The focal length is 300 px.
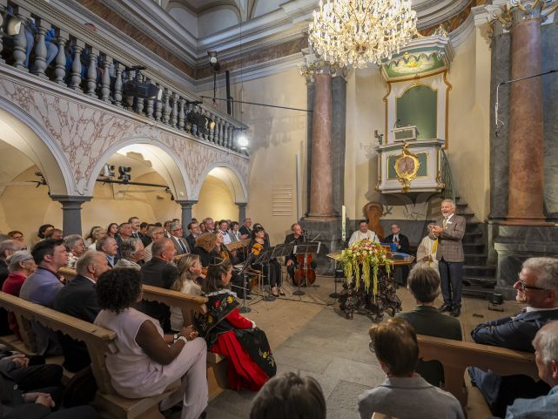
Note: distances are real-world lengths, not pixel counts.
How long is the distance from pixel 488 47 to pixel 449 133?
1.99m

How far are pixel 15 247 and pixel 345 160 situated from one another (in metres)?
6.81

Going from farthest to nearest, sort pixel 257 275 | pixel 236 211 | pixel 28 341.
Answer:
pixel 236 211 > pixel 257 275 > pixel 28 341

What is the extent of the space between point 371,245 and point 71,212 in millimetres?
4429

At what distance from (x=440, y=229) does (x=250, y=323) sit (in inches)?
120

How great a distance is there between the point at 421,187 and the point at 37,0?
7.44m

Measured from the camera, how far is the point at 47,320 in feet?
7.08

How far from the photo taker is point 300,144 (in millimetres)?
8788

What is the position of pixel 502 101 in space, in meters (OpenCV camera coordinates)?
(4.46, -2.15, 5.48)

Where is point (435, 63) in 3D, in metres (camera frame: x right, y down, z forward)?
(3.90, -3.62, 6.98)

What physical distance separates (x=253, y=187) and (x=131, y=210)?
13.7 ft

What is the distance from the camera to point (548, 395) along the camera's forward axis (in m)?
1.01

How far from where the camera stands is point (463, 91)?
22.5 ft

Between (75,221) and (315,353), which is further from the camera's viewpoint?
(75,221)

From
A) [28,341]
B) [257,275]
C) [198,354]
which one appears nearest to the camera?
[198,354]

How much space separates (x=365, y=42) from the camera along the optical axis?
15.6ft

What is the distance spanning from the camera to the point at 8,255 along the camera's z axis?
333 cm

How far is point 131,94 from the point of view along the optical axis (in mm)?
5380

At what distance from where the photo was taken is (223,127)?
8.34 metres

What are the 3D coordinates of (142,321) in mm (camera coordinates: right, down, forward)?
(-805, 669, 1885)

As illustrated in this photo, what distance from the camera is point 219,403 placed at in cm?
246

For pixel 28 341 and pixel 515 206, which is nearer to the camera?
pixel 28 341

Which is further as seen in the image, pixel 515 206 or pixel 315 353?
pixel 515 206
